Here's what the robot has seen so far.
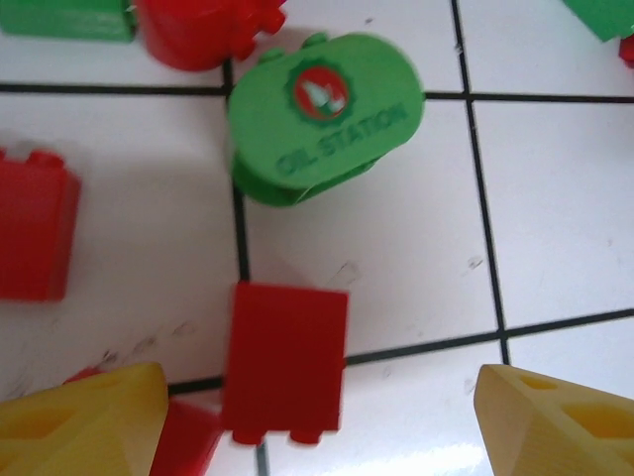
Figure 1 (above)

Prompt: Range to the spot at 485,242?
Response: About 16.0 centimetres

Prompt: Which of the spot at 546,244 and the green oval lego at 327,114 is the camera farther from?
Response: The spot at 546,244

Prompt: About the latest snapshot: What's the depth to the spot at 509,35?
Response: About 17.5 centimetres

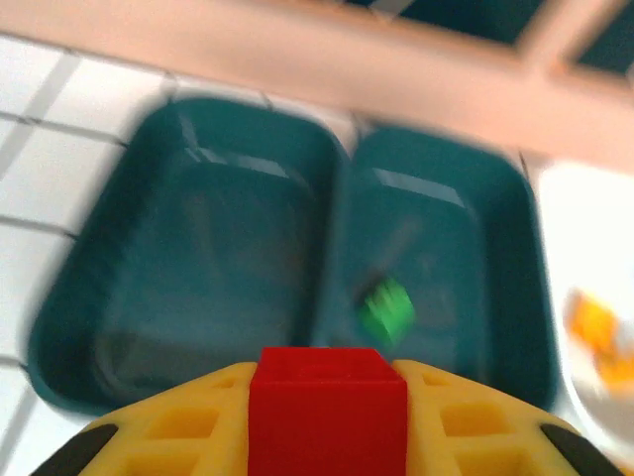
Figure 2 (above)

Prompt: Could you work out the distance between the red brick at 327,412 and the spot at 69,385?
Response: About 22.1 centimetres

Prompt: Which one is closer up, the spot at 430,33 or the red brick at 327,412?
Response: The red brick at 327,412

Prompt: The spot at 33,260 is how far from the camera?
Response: About 29.0 centimetres

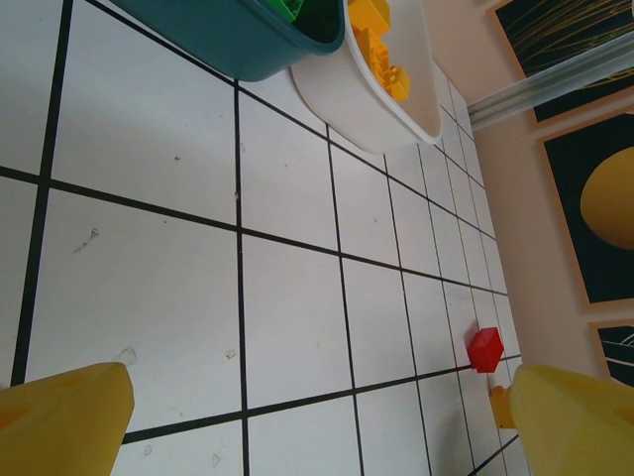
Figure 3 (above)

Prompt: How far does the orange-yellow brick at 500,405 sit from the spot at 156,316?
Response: About 45.5 centimetres

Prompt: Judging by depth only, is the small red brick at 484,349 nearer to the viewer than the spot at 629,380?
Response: Yes

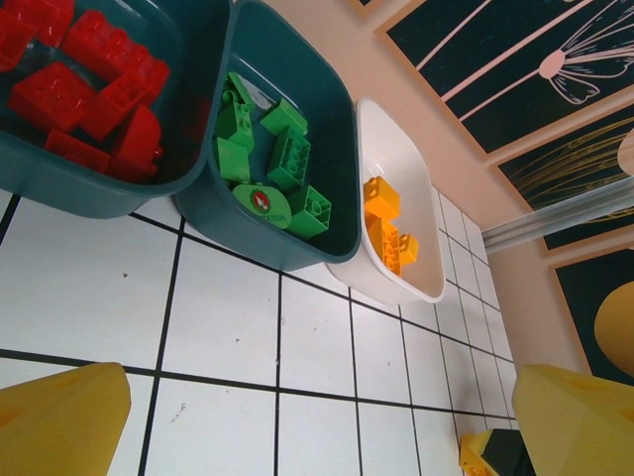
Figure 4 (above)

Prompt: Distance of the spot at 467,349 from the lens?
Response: About 59.7 centimetres

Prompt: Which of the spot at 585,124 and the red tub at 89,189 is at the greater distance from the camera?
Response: The spot at 585,124

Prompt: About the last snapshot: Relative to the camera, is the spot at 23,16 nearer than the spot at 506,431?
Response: Yes

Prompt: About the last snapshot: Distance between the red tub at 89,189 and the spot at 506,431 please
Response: About 47.4 centimetres

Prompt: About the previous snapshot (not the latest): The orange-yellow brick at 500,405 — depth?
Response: About 47.6 centimetres

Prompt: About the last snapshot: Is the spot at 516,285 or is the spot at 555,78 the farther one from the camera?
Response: The spot at 516,285

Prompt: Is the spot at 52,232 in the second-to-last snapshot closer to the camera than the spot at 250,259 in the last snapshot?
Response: Yes

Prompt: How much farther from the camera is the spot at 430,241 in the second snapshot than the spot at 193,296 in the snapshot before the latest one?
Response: 17.0 centimetres

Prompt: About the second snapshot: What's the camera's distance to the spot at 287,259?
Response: About 32.7 centimetres

